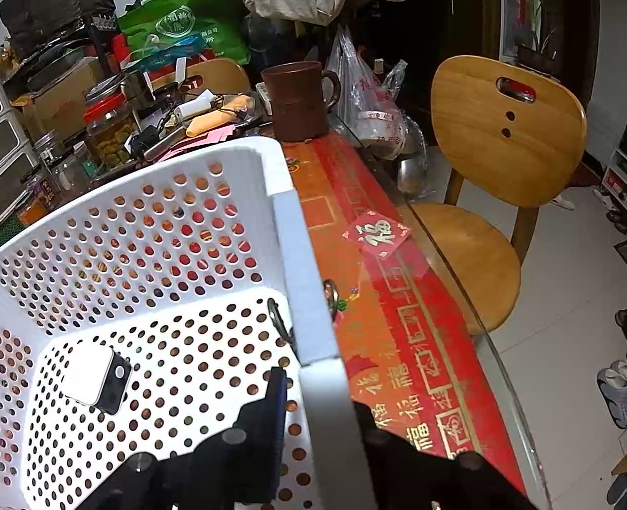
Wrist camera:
Please compare the wooden chair at (501, 152) and the brown mug at (299, 101) and say which is nearer to the camera.
The brown mug.
Please compare the white adapter at (93, 376) and pixel (223, 483) and say which is nearer to the camera.
Pixel (223, 483).
Please compare pixel (520, 383) and pixel (364, 155) and say which is nearer to the camera.
Pixel (364, 155).
Please compare pixel (453, 393) and pixel (443, 279) and say which is nearer to the camera.
Pixel (453, 393).
Checking: how far is pixel (535, 418) from my camera right now?
0.726 metres.
How far away from the viewer does pixel (441, 111) sit?
0.711 metres.
dist the white adapter at (93, 376) to the brown mug at (299, 101)?
0.423 metres.
So how far is the wooden chair at (501, 152) from pixel (441, 111)?
0.188 metres.
